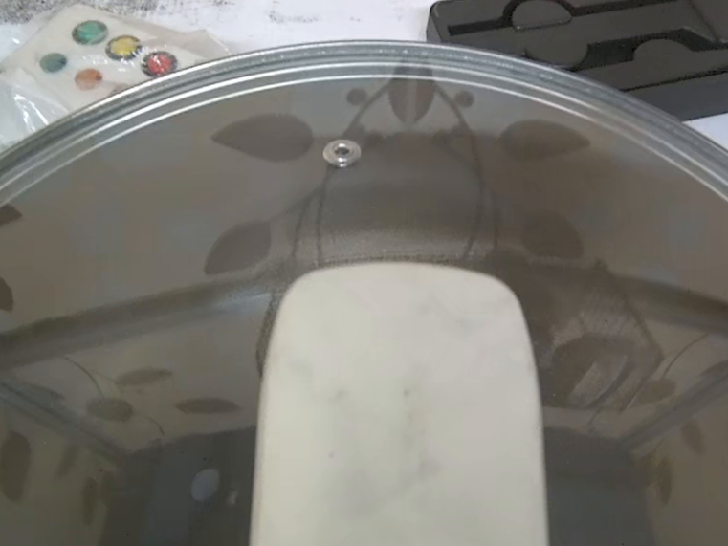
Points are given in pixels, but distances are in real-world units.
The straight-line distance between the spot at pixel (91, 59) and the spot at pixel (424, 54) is 188 mm.
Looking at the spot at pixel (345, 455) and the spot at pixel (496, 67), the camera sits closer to the spot at pixel (345, 455).
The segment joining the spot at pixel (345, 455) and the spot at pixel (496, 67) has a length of 132 mm.
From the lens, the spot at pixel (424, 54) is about 187 mm away.
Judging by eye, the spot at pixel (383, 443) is 87 mm from the camera.
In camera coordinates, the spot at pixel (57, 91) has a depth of 294 mm.
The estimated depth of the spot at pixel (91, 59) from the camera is 303 mm.
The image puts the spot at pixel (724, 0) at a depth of 341 mm.
